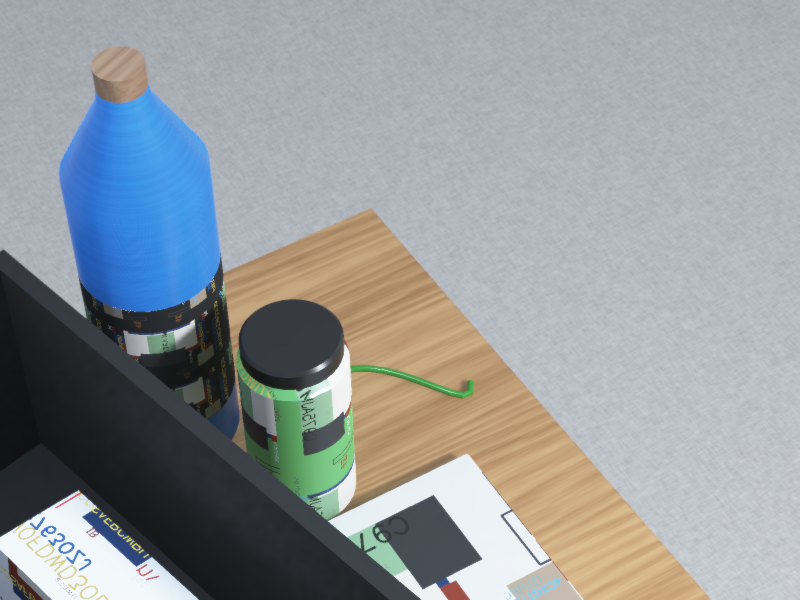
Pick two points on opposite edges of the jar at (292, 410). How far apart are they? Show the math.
Physical span: about 6.6 cm
Edges: (242, 413), (351, 407)
Apparent span = sqrt((351 - 242)^2 + (413 - 407)^2) = 109 px
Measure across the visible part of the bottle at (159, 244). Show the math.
Physical span: about 8.6 cm
Edges: (74, 255), (218, 237)
Apparent span = sqrt((218 - 74)^2 + (255 - 237)^2) = 145 px
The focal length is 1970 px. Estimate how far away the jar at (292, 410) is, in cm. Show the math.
Depth = focal length * physical span / apparent span = 1970 * 6.6 / 109 = 119.3 cm
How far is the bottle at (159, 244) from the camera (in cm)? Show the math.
Depth = focal length * physical span / apparent span = 1970 * 8.6 / 145 = 116.8 cm
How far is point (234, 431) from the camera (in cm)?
130.9
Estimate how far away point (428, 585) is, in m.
1.215
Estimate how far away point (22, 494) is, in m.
1.277
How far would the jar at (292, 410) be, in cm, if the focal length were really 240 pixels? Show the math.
Depth = focal length * physical span / apparent span = 240 * 6.6 / 109 = 14.5 cm
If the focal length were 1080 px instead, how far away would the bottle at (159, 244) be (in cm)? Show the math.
Depth = focal length * physical span / apparent span = 1080 * 8.6 / 145 = 64.1 cm
